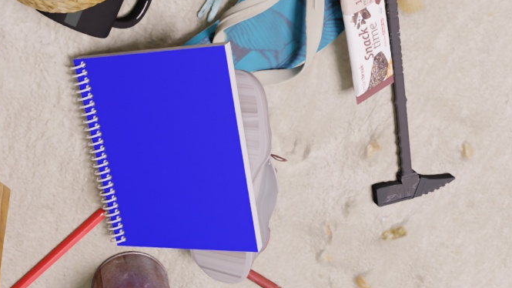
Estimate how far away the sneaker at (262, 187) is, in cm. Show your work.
Edge pixels: (261, 83), (213, 279)
Real size parallel to the image plane ≈ 21.1 cm
Size in pixels = √((261 - 213)² + (279 - 83)²) = 202 px
Focal length ≈ 710 px
Depth = focal length × real size / size in pixels = 710 × 21.1 / 202 = 74.2 cm
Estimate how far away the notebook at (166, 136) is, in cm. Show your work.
Edge pixels: (150, 49), (181, 248)
Real size parallel to the image plane ≈ 20.1 cm
Size in pixels = √((181 - 150)² + (248 - 49)²) = 201 px
Depth = focal length × real size / size in pixels = 710 × 20.1 / 201 = 71.0 cm
